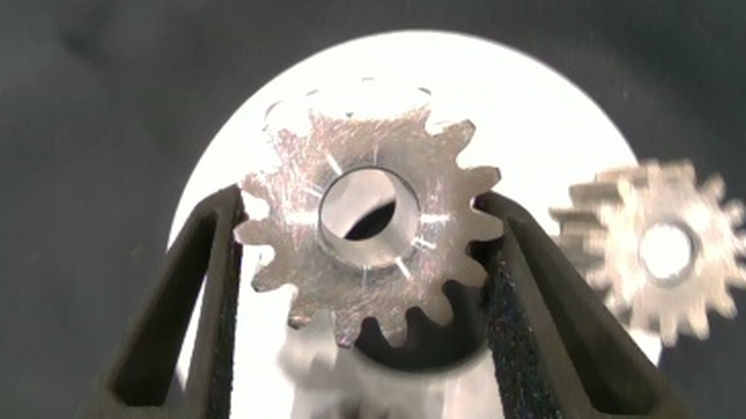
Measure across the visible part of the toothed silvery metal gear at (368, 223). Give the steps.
True span ≈ 3.7 cm
Endpoints: (368, 82), (368, 317)
Span in the image = 317 - 82 = 235 px
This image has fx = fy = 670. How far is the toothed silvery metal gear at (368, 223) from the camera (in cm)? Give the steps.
Depth = focal length × true span / span in the image = 670 × 3.7 / 235 = 10.5 cm
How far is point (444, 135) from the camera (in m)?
0.10
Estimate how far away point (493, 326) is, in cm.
10.8
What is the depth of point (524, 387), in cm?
9.3
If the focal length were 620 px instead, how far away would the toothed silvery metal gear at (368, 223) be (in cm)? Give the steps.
Depth = focal length × true span / span in the image = 620 × 3.7 / 235 = 9.8 cm
